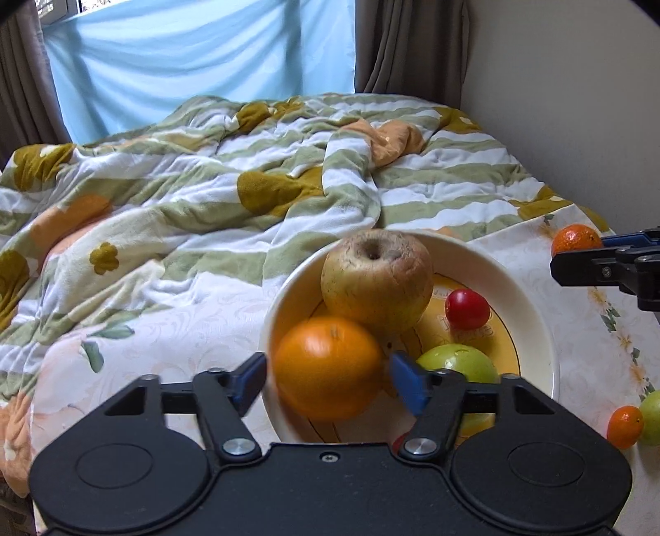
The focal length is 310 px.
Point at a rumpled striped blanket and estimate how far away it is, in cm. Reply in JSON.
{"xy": [206, 186], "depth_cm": 56.2}
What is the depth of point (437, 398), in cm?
8.2
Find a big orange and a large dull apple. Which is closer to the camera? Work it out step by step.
Big orange: pixel (328, 367), depth ~ 14.6 cm
Large dull apple: pixel (378, 280), depth ~ 16.6 cm
Compare the depths: 14.6 < 16.6
Closer: big orange
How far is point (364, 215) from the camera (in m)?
0.491
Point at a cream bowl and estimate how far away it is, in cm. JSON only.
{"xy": [503, 294], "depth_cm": 21.0}
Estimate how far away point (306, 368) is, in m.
0.147
